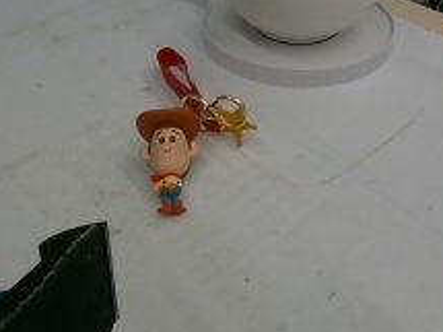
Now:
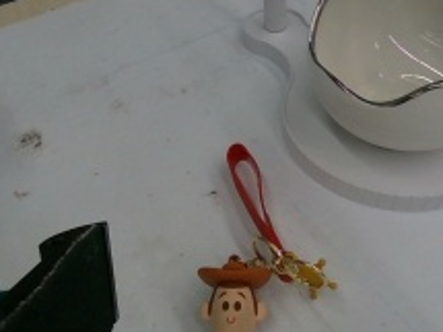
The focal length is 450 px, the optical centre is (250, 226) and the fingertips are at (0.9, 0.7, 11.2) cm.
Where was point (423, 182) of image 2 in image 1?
[325, 61]
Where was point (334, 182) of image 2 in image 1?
[252, 69]
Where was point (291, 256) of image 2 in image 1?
[216, 107]
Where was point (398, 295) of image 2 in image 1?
[311, 138]
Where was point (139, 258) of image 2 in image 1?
[83, 136]
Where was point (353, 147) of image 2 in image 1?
[267, 46]
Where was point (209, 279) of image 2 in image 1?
[145, 127]
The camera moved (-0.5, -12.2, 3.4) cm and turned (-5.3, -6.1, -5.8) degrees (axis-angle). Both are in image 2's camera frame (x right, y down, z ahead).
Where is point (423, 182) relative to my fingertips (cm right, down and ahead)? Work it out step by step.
Match in image 1: (325, 61)
Lens distortion: small
Corrected for the turn = (325, 61) rotated by (5.3, 6.1, 5.8) degrees = (399, 18)
Disparity in y = 18 - 182 = -164 px
Pixels from centre = 18 - 226 = -208 px
Depth = (focal length * move down - pixels from centre * move ahead) / disparity = (450 * (-12.2) - (-208) * 3.4) / (-164) = (-5490 - (-707.2)) / (-164) = -4782.8 / (-164) = 29.2 cm
Right of the camera = (x - centre x) * depth / focal length = (423 - 250) * 29.2 / 450 = 11.2 cm
Down from the camera = (y - centre y) * depth / focal length = (182 - 226) * 29.2 / 450 = -2.9 cm
From the fingertips = (right, down, depth) - fingertips = (11.2, -2.9, 29.2) - (0.9, 0.7, 11.2) = (10.3, -3.6, 18.0) cm
Between the fingers? no
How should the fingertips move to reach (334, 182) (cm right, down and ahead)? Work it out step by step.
Match in image 1: (252, 69)
Lens distortion: small
Corrected for the turn = (252, 69) rotated by (5.3, 6.1, 5.8) degrees = (320, 23)
Disparity in y = 23 - 182 = -159 px
Pixels from centre = 23 - 226 = -203 px
Depth = (focal length * move down - pixels from centre * move ahead) / disparity = (450 * (-12.2) - (-203) * 3.4) / (-159) = (-5490 - (-690.2)) / (-159) = -4799.8 / (-159) = 30.2 cm
Right of the camera = (x - centre x) * depth / focal length = (334 - 250) * 30.2 / 450 = 5.6 cm
Down from the camera = (y - centre y) * depth / focal length = (182 - 226) * 30.2 / 450 = -3.0 cm
From the fingertips = (right, down, depth) - fingertips = (5.6, -3.0, 30.2) - (0.9, 0.7, 11.2) = (4.7, -3.7, 19.0) cm
Between the fingers? no
